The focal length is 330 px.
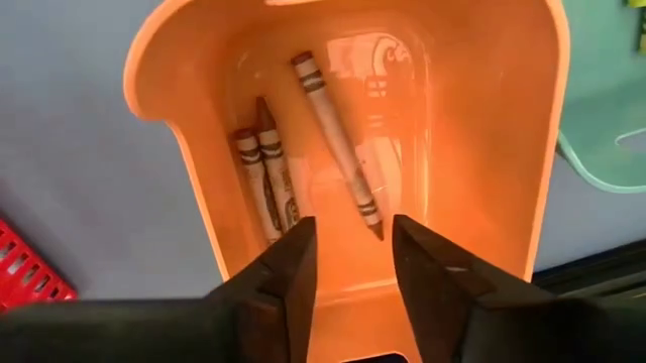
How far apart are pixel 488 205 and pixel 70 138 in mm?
160

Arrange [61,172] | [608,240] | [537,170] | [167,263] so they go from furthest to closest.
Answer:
[608,240], [167,263], [61,172], [537,170]

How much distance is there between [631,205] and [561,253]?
0.042m

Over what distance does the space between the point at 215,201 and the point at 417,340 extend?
0.076m

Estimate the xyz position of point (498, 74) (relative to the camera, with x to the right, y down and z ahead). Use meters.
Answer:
(0.050, -0.031, 0.094)

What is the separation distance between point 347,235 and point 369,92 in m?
0.067

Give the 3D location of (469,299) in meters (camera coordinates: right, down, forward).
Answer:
(0.027, 0.022, 0.061)

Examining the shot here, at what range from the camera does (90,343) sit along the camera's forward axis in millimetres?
37

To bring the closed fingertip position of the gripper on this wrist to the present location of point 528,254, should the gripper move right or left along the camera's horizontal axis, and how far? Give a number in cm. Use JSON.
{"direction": "right", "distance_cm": 5.2}

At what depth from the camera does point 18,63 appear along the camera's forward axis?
0.117 m

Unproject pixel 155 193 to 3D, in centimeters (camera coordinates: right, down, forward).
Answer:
(-7.3, 0.5, 14.3)

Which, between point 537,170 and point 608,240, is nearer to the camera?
point 537,170

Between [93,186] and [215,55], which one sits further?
[93,186]

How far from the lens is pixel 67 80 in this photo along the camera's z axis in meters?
0.120

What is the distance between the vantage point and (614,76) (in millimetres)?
137

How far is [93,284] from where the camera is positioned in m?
0.160

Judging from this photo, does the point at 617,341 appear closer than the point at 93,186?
Yes

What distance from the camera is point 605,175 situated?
9.9 centimetres

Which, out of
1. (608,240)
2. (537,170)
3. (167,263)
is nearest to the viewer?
(537,170)

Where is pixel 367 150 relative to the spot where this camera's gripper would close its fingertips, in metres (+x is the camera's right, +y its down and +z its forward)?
(0.009, -0.032, 0.033)

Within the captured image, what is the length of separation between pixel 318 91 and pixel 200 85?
4.4 centimetres

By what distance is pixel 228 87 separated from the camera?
124mm

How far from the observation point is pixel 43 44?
0.115m

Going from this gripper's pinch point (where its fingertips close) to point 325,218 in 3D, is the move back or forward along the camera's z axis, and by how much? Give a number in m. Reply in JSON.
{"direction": "forward", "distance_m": 0.043}

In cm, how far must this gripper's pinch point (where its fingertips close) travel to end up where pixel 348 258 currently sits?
5.7

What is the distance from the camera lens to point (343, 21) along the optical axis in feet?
0.387

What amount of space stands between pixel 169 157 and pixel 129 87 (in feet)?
0.232
